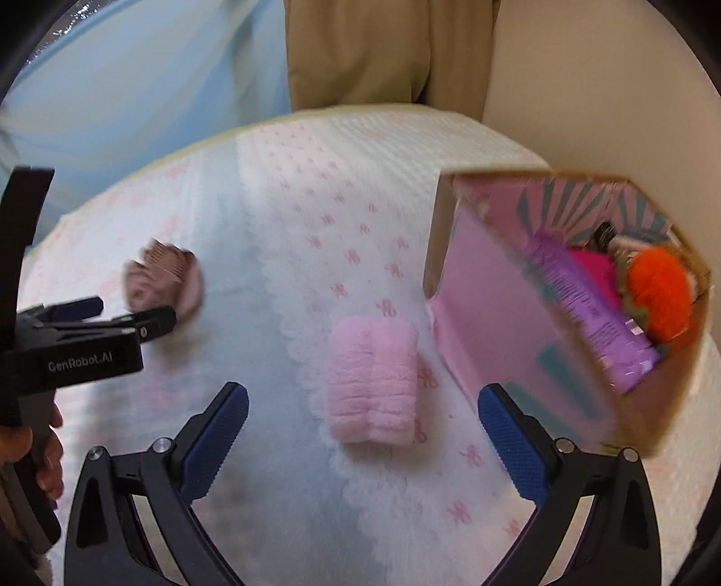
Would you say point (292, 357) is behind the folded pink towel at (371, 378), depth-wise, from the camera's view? yep
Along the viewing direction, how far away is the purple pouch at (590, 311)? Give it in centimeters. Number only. 15.0
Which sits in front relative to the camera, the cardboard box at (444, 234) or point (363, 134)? cardboard box at (444, 234)
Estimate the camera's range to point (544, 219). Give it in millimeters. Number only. 191
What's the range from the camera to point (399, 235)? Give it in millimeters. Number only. 256
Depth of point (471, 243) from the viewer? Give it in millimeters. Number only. 124
